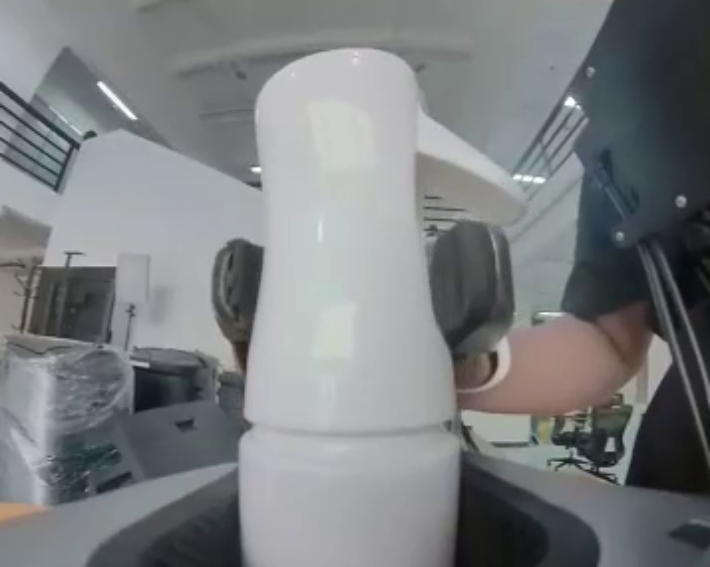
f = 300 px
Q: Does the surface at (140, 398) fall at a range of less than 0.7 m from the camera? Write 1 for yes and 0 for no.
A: 0
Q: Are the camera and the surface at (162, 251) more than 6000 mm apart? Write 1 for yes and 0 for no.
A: 0
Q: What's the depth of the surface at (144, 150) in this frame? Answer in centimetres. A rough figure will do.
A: It's roughly 354 cm from the lens.
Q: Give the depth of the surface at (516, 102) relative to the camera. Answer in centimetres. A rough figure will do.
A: The surface at (516, 102) sits about 574 cm away.
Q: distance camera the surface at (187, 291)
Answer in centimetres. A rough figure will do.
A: Close to 298 cm.
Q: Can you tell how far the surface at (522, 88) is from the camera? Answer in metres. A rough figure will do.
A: Looks like 5.40 m.
